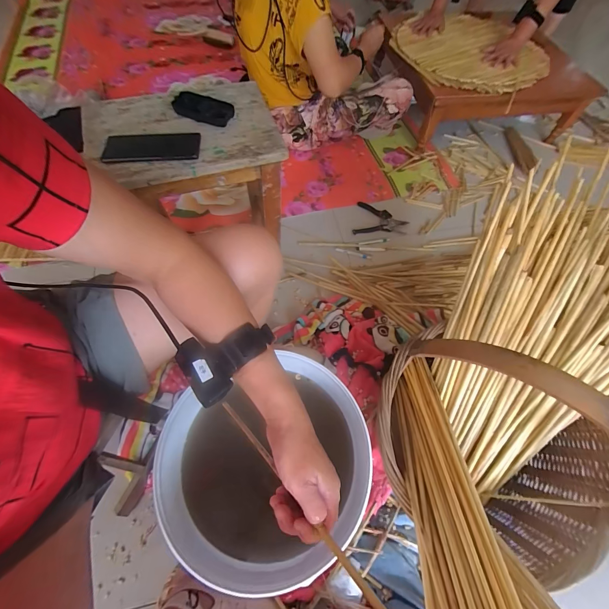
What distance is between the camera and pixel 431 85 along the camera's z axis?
3.614 ft

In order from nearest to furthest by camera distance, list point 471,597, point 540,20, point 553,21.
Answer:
point 471,597, point 540,20, point 553,21

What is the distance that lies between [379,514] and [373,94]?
50.00 inches

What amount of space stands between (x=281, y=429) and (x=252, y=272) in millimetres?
199

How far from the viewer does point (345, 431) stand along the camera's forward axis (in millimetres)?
501

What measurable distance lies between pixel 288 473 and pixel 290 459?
0.012 metres

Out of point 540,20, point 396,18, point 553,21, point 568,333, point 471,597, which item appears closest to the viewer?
point 471,597

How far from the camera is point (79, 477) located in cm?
40.3

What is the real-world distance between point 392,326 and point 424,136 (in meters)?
0.868

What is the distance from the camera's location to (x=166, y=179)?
0.499m

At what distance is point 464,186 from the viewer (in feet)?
3.892

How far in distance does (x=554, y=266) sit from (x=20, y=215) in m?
0.691

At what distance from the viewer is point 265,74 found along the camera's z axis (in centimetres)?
96.2

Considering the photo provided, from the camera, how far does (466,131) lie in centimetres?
138.8

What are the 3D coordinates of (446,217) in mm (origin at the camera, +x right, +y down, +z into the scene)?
(529, -325, 1099)

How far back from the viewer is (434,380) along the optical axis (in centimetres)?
56.9

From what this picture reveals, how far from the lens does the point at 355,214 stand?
108.0 centimetres

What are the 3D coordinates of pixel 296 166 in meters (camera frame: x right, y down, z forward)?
(-0.030, -0.552, 1.180)

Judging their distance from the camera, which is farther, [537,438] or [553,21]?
[553,21]

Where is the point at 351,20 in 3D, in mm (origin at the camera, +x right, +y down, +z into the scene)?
(194, -1182, 1230)

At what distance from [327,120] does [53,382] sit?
45.89 inches

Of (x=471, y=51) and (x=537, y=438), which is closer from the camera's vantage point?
(x=537, y=438)

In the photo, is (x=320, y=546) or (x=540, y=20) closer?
(x=320, y=546)
